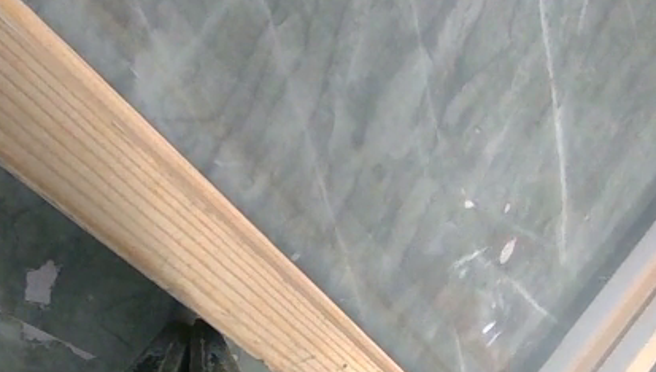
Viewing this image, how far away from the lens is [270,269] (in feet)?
0.445

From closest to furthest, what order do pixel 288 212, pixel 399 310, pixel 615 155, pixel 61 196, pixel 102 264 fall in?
pixel 61 196
pixel 102 264
pixel 288 212
pixel 399 310
pixel 615 155

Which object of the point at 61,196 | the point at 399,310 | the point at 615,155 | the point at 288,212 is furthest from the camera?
the point at 615,155

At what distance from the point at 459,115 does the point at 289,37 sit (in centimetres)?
5.8

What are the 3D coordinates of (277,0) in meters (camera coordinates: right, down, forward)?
(-0.010, -0.036, 0.137)

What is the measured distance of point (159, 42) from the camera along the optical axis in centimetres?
12.4

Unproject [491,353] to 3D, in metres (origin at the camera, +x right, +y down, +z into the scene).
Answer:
(0.052, 0.055, 0.231)

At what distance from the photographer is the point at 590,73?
21.1 centimetres

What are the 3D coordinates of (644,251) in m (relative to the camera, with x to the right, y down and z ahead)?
(0.106, 0.023, 0.252)

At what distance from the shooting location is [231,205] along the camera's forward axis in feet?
0.434

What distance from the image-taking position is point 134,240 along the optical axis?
4.43 inches

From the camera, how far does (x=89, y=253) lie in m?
0.127

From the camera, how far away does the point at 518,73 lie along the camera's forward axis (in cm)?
19.1

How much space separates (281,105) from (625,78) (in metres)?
0.125

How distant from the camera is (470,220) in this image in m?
0.199

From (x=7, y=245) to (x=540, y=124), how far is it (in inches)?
5.85

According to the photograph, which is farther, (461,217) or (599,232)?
(599,232)

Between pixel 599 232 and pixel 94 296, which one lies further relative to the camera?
pixel 599 232

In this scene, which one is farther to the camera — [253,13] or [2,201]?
[253,13]

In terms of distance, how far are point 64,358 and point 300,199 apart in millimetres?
62

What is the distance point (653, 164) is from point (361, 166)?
0.440 feet

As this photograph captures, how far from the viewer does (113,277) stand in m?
0.132

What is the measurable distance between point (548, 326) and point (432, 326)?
2.34 inches
